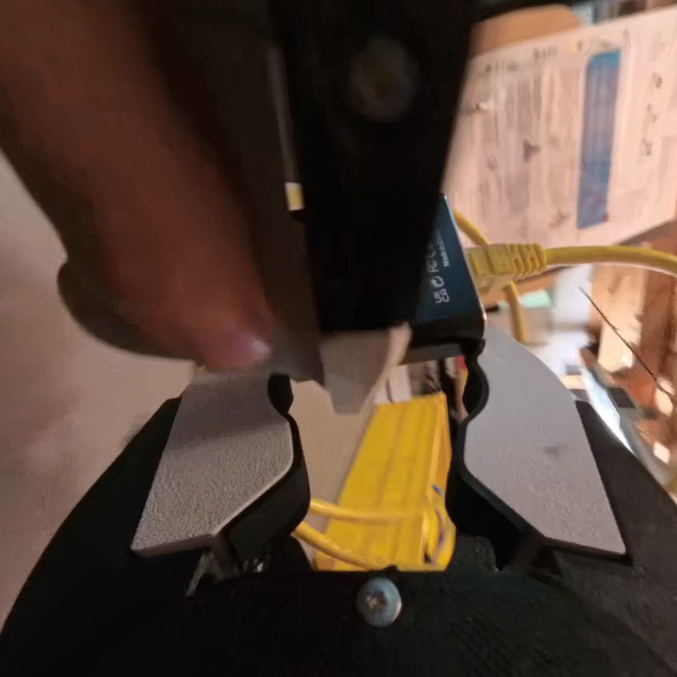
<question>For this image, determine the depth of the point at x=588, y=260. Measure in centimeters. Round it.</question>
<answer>12cm</answer>
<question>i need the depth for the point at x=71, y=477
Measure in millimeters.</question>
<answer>161mm</answer>
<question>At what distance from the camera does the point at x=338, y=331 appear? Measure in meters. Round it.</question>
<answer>0.06m</answer>
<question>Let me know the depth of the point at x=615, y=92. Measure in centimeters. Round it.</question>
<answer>44cm</answer>
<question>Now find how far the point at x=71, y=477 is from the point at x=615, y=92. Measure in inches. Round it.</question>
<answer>26in</answer>
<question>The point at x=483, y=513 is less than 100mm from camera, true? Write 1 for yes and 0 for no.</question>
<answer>1</answer>
